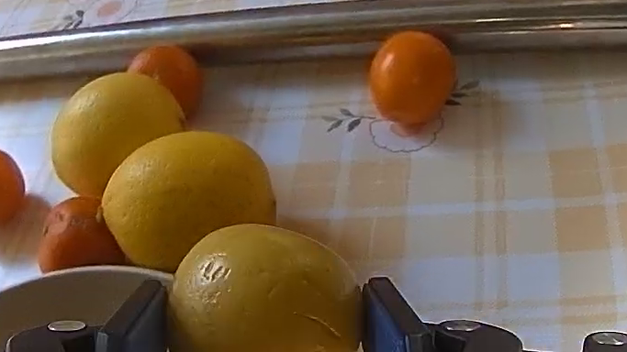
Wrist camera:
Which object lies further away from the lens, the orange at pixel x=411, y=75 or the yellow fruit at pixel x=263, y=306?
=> The orange.
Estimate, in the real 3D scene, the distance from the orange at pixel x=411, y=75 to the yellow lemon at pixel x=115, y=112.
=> 12.0 cm.
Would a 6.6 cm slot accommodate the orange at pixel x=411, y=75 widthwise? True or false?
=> True.
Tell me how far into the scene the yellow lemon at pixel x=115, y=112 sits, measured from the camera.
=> 27.3 cm.
